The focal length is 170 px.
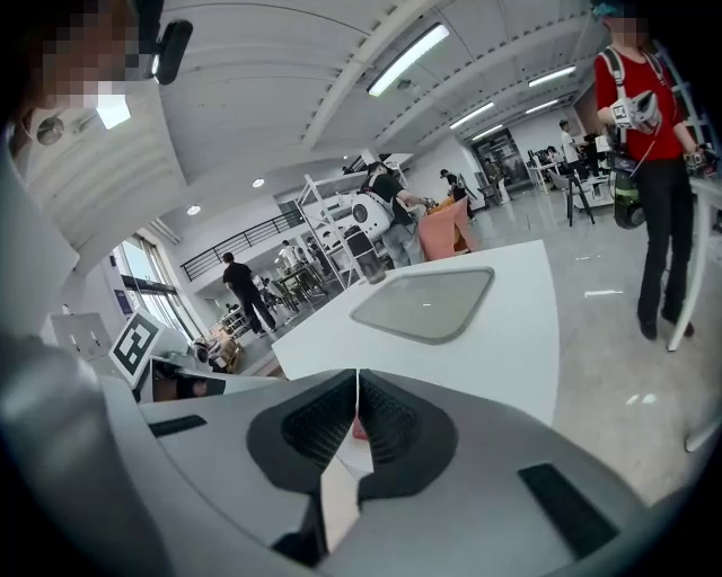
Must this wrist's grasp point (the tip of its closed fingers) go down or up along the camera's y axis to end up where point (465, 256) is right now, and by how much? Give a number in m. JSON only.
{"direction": "up", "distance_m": 0.148}

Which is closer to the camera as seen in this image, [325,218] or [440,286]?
[440,286]

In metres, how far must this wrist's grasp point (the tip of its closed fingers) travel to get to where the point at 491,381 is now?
0.173

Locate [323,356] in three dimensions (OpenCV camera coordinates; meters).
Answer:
(-0.091, 0.176, 0.399)

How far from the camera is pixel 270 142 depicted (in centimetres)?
191.2

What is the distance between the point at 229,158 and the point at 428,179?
5.183 metres

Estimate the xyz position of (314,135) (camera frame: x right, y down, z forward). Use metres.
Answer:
(-0.703, -2.312, 2.076)

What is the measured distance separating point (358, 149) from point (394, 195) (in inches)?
103.53

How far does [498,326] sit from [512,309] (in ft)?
0.148

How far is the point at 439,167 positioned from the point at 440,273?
578.8 cm

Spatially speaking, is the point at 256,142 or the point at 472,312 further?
the point at 256,142

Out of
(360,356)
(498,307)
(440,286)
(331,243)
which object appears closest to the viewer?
(498,307)

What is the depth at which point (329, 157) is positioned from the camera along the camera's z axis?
2.703 metres

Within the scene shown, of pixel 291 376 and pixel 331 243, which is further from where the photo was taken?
pixel 331 243

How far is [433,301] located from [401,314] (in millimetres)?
80

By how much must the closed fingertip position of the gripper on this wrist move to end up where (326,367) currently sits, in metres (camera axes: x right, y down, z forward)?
(-0.066, 0.127, 0.242)

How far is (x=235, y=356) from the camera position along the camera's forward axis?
2386mm

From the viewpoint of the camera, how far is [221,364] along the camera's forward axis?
185.7 centimetres

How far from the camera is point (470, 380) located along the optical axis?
16.9cm

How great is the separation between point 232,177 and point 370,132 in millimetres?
2864

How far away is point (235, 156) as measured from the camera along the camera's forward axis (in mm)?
1729

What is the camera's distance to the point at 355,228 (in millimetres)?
659

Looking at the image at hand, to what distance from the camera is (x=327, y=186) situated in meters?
2.138

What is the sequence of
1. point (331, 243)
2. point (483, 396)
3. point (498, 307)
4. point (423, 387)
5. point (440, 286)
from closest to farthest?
point (423, 387)
point (483, 396)
point (498, 307)
point (440, 286)
point (331, 243)

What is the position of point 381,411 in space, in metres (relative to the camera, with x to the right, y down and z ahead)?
(0.012, 0.069, 0.080)

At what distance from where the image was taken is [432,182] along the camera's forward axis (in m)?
4.629

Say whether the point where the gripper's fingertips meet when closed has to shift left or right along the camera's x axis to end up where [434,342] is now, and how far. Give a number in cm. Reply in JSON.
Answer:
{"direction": "right", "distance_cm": 12.8}
